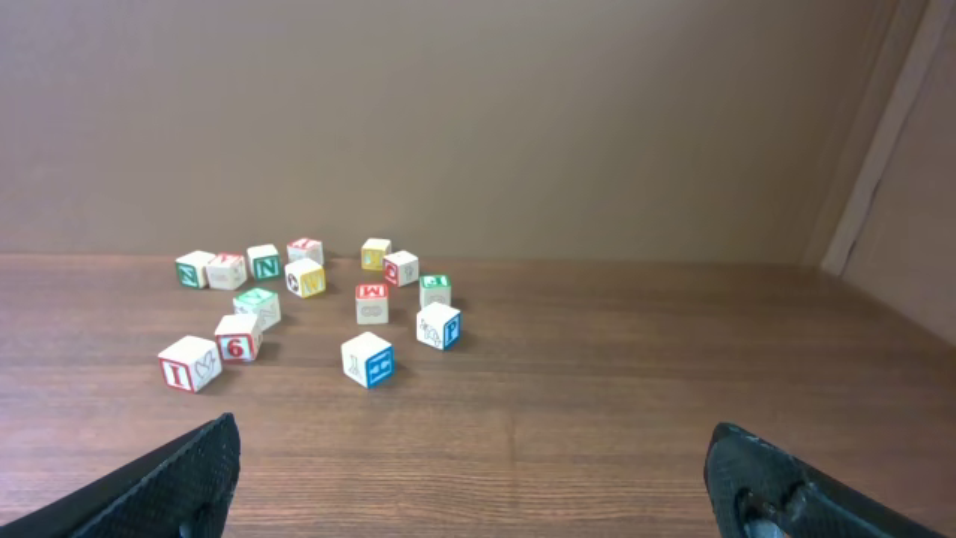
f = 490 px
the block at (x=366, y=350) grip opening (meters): 0.044
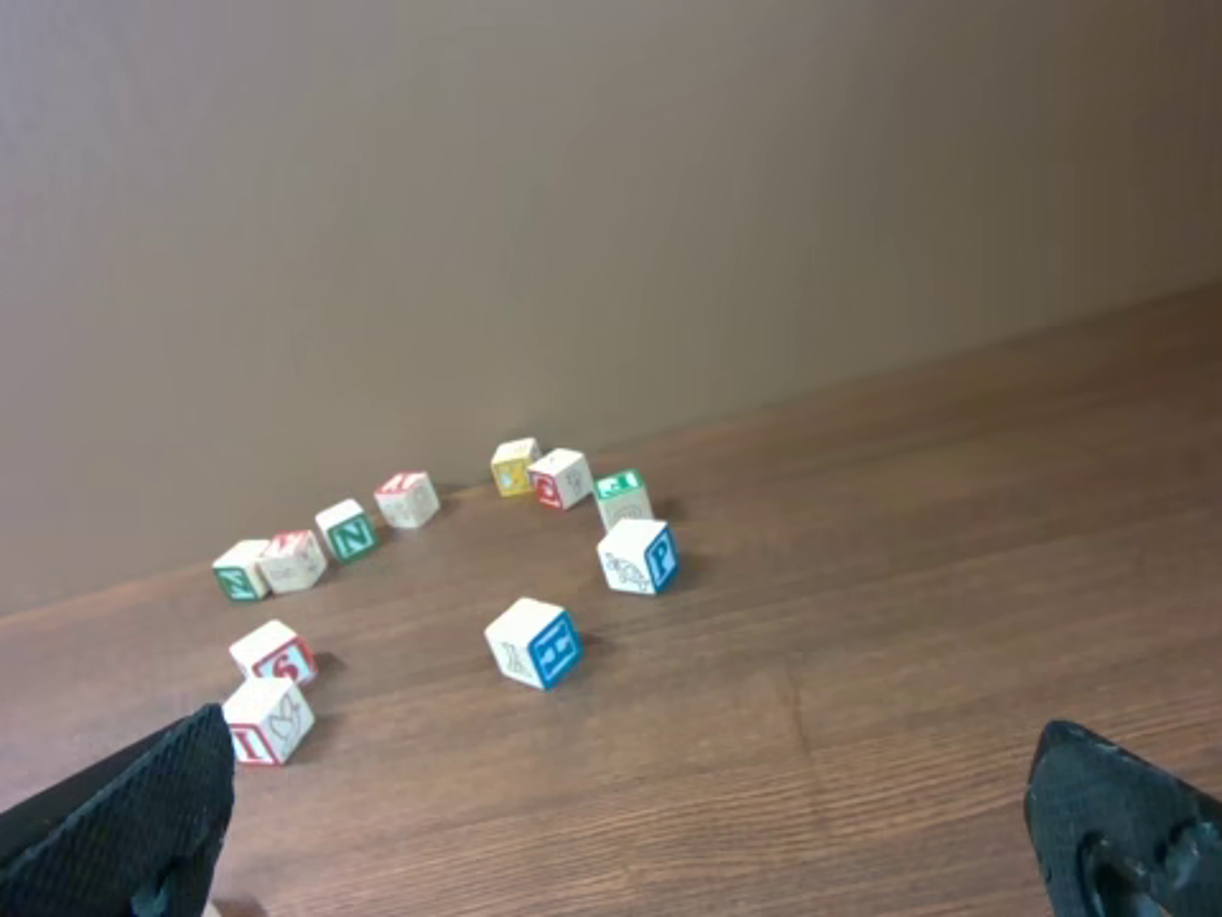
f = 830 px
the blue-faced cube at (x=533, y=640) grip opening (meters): 0.044
